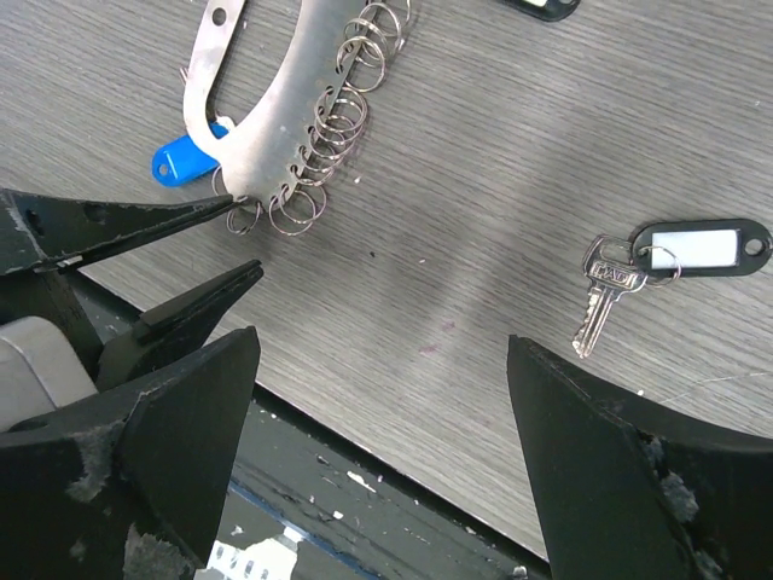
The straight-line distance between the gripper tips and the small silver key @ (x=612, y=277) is 0.109 meters.
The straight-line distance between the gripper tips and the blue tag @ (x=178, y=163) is 0.164 meters.
